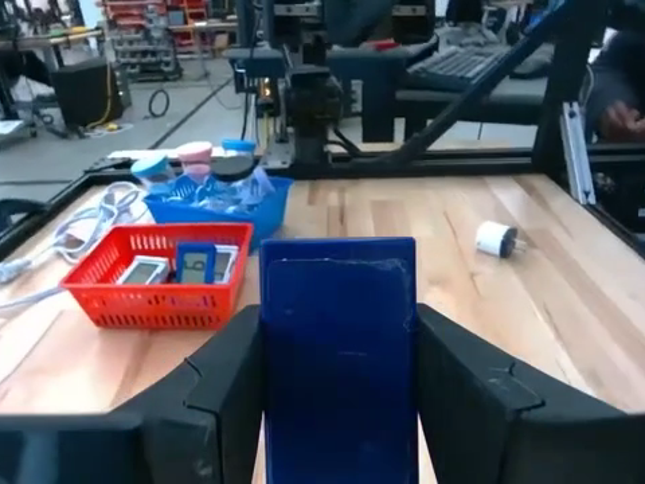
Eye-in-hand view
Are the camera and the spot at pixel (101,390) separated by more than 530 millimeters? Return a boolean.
false

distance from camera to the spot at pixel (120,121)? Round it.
399 centimeters

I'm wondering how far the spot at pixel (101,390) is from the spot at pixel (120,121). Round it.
424 centimeters

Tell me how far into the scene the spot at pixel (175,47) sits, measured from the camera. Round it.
448 centimeters

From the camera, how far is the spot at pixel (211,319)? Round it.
38 centimeters

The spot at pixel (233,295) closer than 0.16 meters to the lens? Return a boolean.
false

